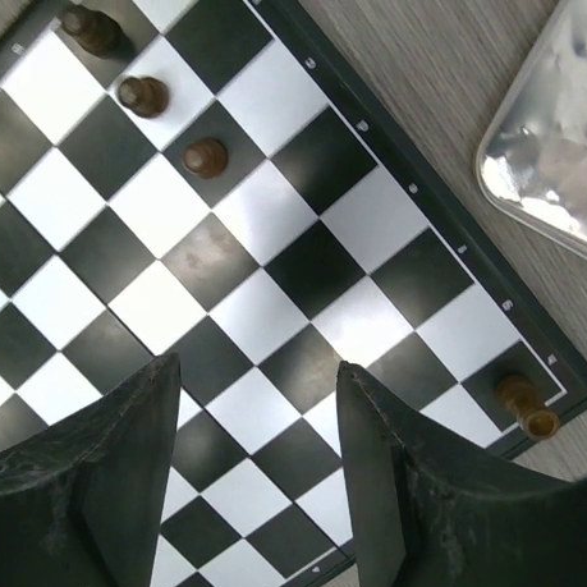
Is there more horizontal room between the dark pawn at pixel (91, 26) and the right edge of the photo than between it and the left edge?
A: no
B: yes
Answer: B
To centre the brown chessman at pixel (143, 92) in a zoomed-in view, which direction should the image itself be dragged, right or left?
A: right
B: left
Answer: A
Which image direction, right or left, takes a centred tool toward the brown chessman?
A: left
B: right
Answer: A
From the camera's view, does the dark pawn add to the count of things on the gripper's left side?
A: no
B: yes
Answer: B
